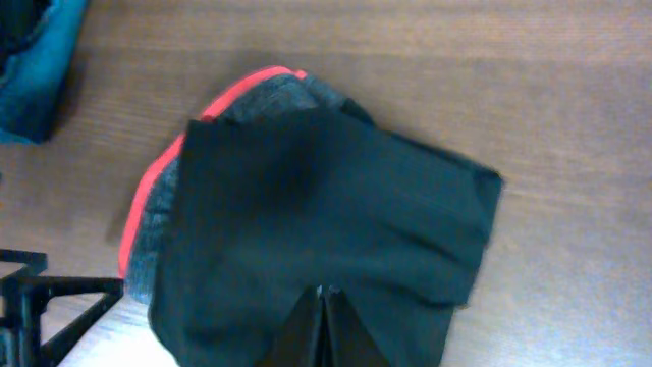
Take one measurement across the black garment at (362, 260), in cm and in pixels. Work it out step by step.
True size ≈ 23.0 cm
Opposite edges: (172, 219), (471, 284)
Size in pixels = √((471 − 172)² + (284 − 219)²) = 306 px
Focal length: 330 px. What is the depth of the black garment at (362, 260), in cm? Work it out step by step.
Depth = focal length × true size / size in pixels = 330 × 23.0 / 306 = 24.8 cm
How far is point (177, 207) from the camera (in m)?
0.268
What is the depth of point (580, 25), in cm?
22.4
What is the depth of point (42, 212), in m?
0.347
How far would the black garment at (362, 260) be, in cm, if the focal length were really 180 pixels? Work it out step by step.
Depth = focal length × true size / size in pixels = 180 × 23.0 / 306 = 13.5 cm
